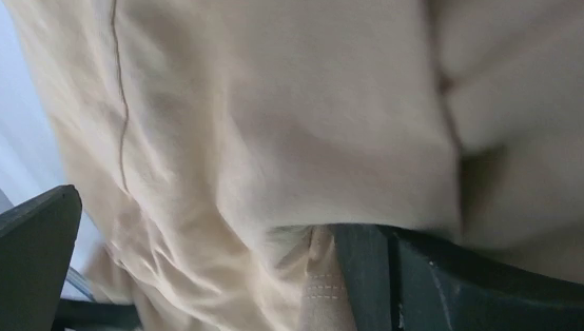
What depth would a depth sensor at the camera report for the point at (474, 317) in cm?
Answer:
7.6
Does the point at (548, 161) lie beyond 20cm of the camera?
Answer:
No.
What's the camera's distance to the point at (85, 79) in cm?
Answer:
18.4
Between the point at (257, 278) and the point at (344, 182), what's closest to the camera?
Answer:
point at (344, 182)
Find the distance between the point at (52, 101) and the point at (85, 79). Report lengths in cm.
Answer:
5.0
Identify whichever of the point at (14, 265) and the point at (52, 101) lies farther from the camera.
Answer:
point at (52, 101)
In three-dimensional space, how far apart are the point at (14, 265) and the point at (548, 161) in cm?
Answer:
11.5
